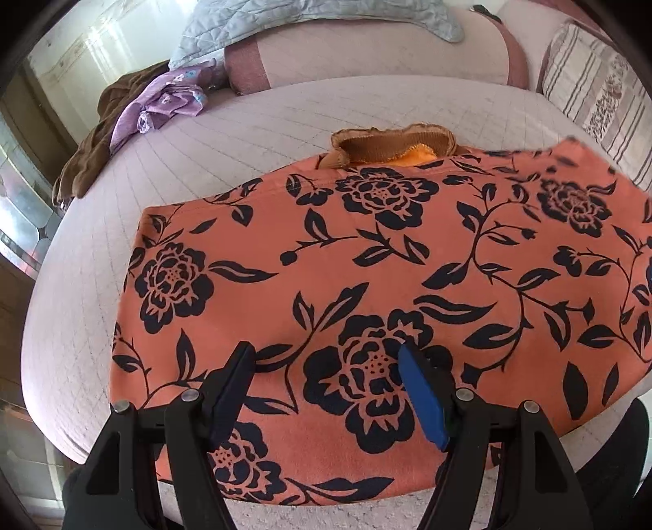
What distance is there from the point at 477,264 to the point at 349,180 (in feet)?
0.395

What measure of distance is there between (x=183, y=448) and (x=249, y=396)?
7.1cm

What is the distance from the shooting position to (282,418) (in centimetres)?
11.0

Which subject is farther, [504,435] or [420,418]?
[420,418]

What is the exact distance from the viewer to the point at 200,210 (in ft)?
0.652

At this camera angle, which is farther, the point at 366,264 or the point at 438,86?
the point at 438,86

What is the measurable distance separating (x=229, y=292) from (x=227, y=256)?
3.0cm

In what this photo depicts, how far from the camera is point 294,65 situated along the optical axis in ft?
1.322

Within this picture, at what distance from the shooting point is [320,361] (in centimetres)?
12.4

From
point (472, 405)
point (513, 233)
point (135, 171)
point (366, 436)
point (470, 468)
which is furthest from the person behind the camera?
point (135, 171)

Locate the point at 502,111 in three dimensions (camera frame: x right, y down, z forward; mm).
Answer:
(317, -301, 287)

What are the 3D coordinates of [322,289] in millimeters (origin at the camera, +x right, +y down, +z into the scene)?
(-1, 6, 145)

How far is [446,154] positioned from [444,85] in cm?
33.0

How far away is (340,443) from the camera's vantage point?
10.1 cm

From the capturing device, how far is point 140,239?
183 mm

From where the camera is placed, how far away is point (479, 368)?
4.22 inches

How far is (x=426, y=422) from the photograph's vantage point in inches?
2.91
